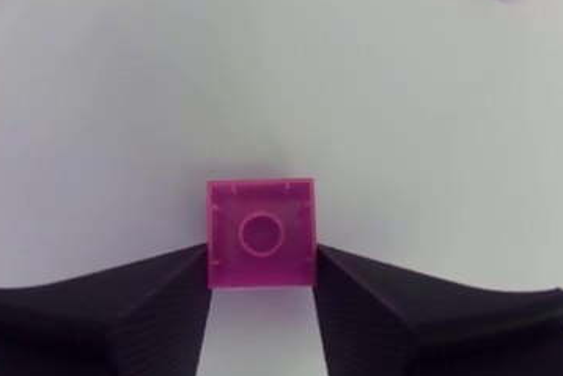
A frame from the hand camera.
Can you estimate how wide the pink brick at column 261, row 225 actually is? [cm] Digits only.
Answer: 3.0
